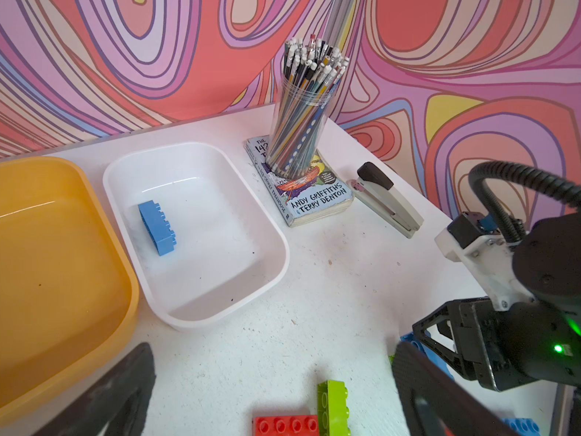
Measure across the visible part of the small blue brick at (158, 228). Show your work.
Real size ≈ 7.0 cm
Opposite edges: (146, 202), (170, 251)
Apparent size = √((170 − 146)² + (251 − 202)²) = 55 px
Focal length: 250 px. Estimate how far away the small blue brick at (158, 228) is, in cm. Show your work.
Distance from the camera = focal length × real size / apparent size = 250 × 7.0 / 55 = 31.8 cm
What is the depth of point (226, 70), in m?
0.53
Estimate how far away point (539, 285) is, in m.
0.15
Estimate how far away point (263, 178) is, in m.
0.45
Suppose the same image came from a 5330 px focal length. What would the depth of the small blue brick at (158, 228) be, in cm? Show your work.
Distance from the camera = focal length × real size / apparent size = 5330 × 7.0 / 55 = 678.4 cm
